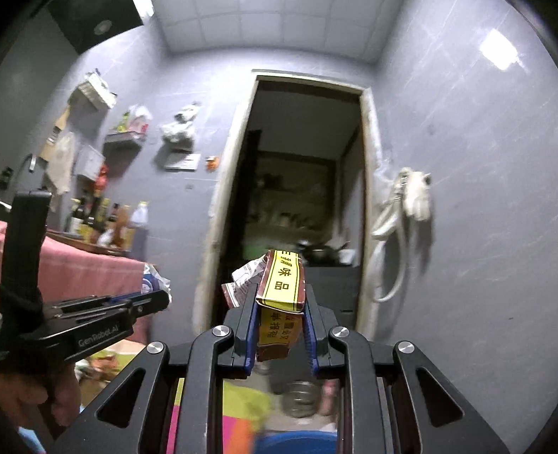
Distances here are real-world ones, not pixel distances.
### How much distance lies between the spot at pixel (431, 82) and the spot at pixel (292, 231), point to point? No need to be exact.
1824 millimetres.

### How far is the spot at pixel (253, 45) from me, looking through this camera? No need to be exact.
1202 millimetres.

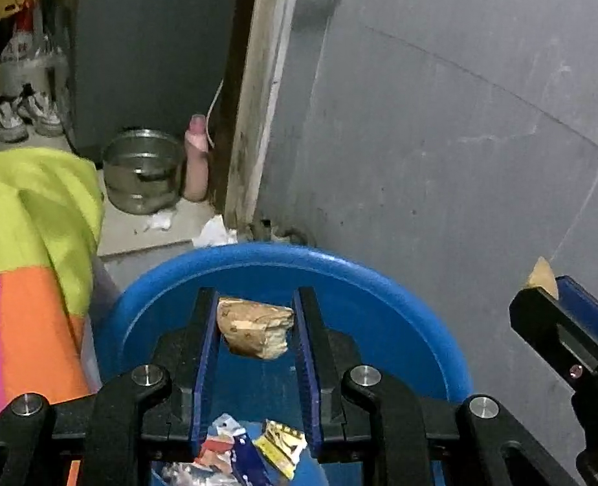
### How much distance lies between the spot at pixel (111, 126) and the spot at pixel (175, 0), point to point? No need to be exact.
394 millimetres.

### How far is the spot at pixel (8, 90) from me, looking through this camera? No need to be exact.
1083 millimetres.

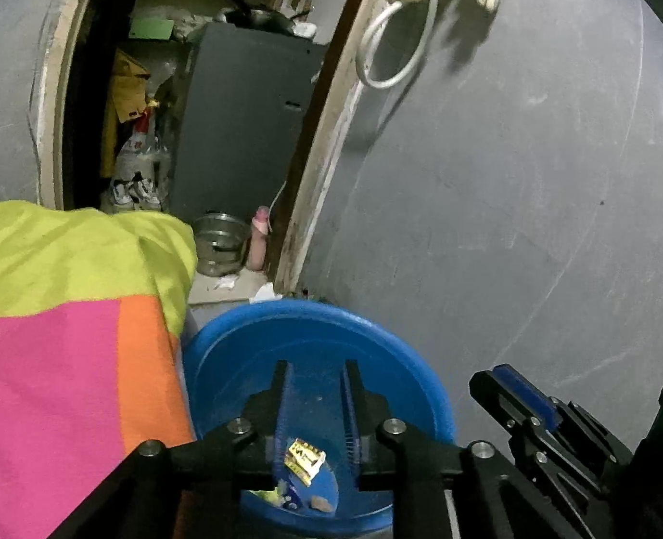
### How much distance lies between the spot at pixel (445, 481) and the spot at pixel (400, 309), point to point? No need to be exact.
681 millimetres.

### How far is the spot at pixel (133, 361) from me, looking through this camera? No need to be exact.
112 millimetres.

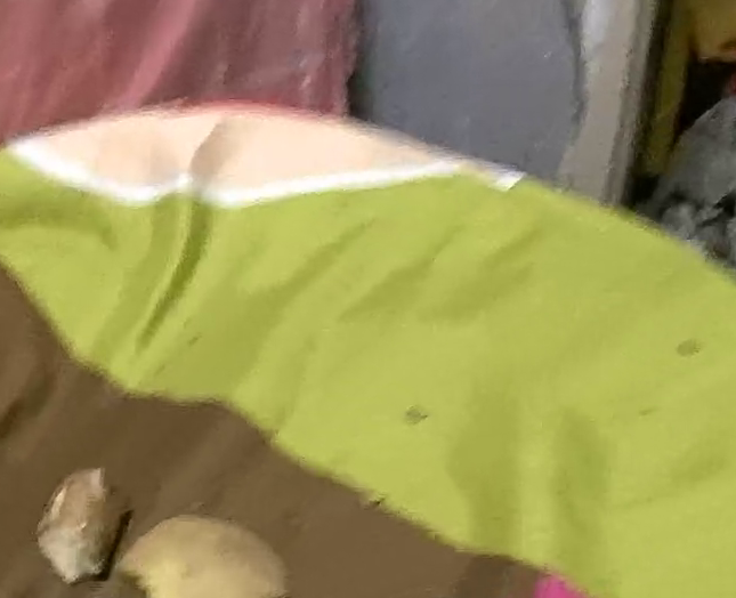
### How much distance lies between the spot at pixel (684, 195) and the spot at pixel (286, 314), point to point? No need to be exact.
1401 millimetres.

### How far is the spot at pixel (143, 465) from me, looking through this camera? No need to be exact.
163 millimetres.

